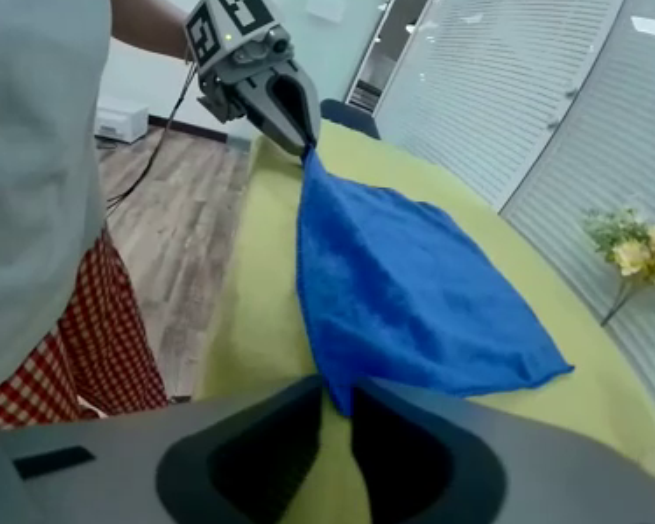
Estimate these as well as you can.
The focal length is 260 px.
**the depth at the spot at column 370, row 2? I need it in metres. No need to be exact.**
1.6 m

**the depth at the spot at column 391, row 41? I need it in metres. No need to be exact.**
1.8 m

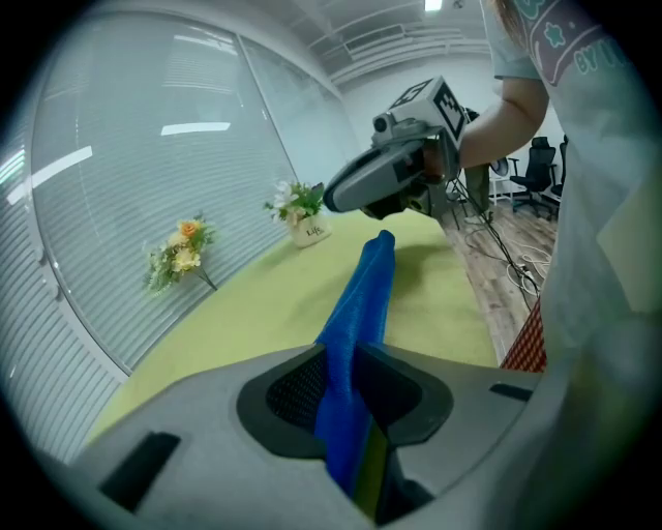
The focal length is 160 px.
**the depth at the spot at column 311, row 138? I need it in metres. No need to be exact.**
1.1 m

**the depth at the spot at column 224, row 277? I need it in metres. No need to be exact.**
0.5 m

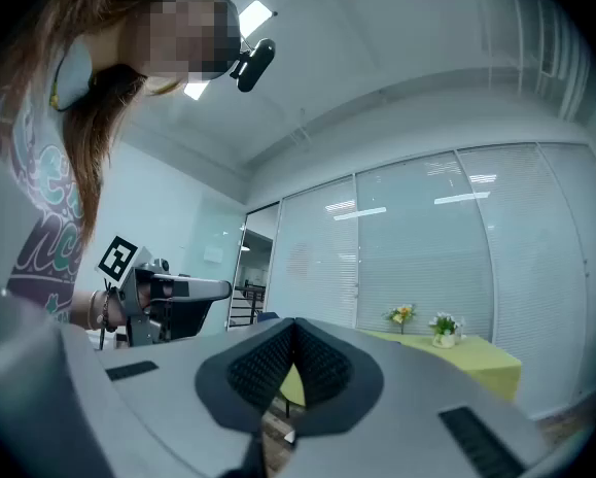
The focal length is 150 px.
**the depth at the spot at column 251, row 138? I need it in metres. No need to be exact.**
2.4 m

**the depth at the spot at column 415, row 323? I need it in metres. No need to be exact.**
0.9 m

